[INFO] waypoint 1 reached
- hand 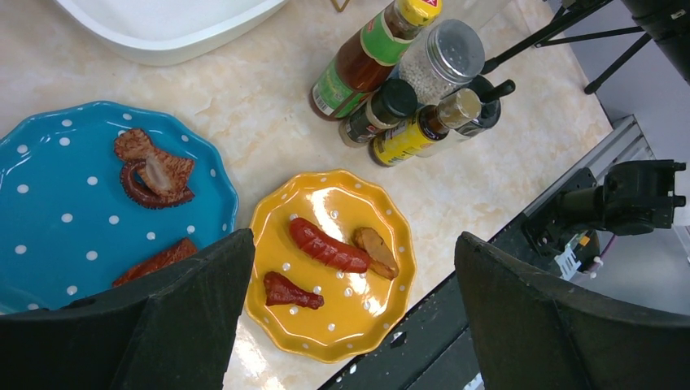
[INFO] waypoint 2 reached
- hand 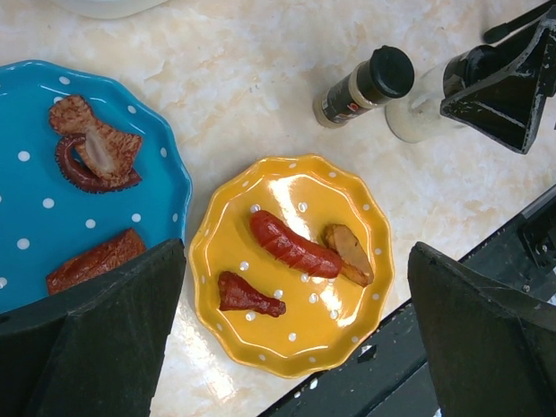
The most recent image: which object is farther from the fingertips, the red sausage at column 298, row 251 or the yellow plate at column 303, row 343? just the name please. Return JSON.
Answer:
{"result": "yellow plate"}
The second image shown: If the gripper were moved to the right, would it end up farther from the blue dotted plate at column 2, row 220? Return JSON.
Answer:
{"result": true}
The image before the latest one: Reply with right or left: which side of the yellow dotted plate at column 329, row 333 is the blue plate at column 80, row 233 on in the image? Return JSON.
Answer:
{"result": "left"}
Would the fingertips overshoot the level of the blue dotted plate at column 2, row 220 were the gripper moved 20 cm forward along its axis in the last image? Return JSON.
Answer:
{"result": true}
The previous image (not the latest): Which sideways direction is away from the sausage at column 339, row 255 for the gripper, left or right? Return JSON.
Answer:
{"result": "right"}
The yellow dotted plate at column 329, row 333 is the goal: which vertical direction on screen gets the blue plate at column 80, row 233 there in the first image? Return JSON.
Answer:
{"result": "down"}
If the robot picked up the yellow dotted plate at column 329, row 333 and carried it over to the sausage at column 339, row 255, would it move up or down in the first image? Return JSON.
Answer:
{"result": "up"}
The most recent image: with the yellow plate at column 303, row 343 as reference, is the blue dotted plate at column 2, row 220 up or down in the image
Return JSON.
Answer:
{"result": "up"}
